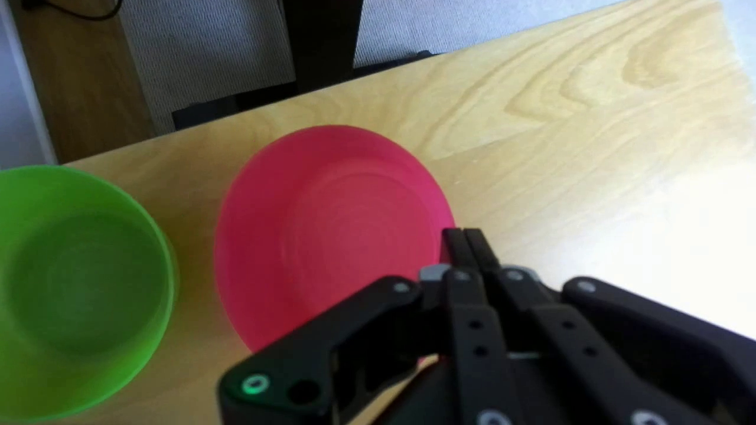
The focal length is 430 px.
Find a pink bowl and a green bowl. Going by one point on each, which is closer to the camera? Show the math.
Pink bowl: pixel (334, 219), depth ≈ 19.9 cm
Green bowl: pixel (87, 264), depth ≈ 24.9 cm
Compare the depths: 19.9 < 24.9
Answer: pink bowl
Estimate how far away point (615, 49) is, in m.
0.30
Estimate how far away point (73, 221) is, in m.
0.25
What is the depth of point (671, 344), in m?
0.10
